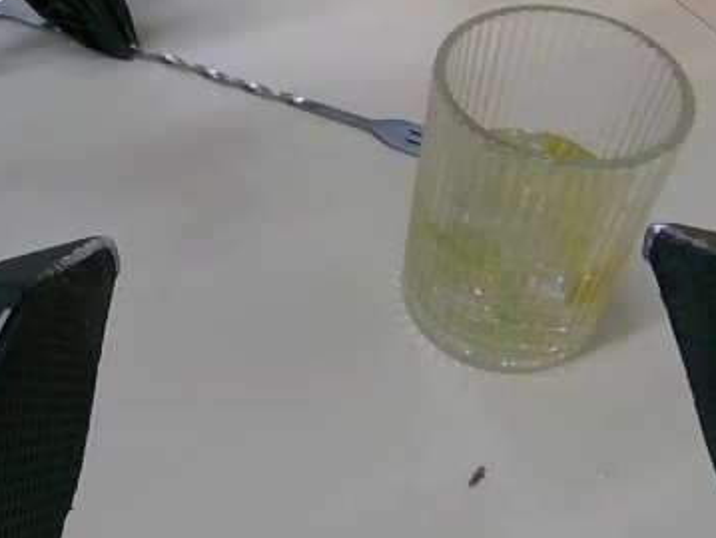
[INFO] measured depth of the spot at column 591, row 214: 205 millimetres
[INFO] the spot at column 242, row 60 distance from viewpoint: 351 millimetres
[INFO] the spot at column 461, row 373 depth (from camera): 258 millimetres
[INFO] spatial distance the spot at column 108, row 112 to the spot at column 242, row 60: 67 millimetres
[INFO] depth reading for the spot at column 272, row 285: 273 millimetres
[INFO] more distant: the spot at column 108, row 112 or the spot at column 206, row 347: The spot at column 108, row 112
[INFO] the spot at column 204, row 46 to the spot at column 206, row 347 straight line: 165 millimetres
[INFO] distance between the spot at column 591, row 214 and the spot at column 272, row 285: 114 millimetres
